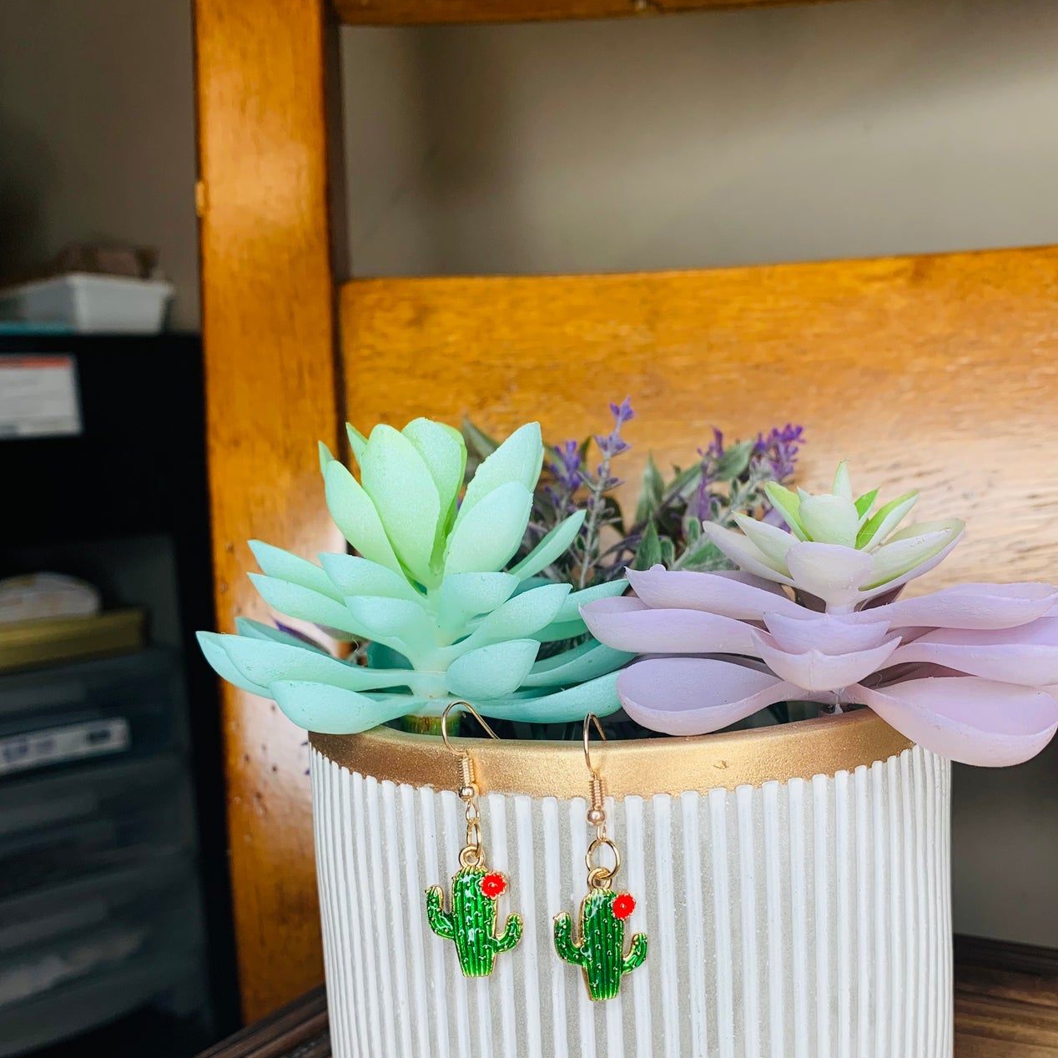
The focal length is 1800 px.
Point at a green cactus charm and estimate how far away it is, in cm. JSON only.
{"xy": [473, 919], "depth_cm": 33.9}
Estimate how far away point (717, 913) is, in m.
0.339
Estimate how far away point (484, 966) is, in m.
0.340
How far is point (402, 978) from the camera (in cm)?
36.0
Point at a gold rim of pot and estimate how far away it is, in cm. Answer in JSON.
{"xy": [624, 757], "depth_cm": 33.4}
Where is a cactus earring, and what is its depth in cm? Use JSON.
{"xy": [598, 903], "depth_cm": 33.4}
